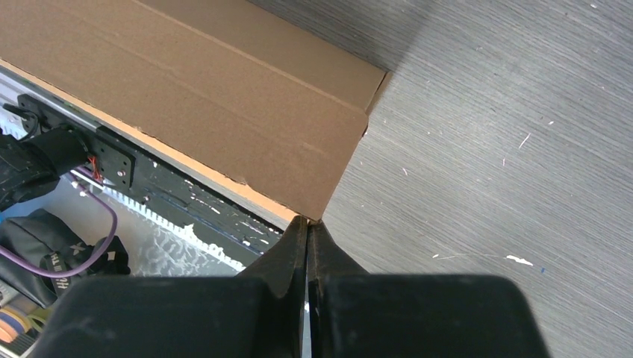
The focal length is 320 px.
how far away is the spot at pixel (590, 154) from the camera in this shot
290 mm

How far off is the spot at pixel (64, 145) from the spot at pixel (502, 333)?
571 mm

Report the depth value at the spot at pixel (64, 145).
457 mm

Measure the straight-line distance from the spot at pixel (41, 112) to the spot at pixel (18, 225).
247 mm

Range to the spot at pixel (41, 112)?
479 mm

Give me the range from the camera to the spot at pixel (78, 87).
173 mm

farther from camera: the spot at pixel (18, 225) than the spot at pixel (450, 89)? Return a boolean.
true

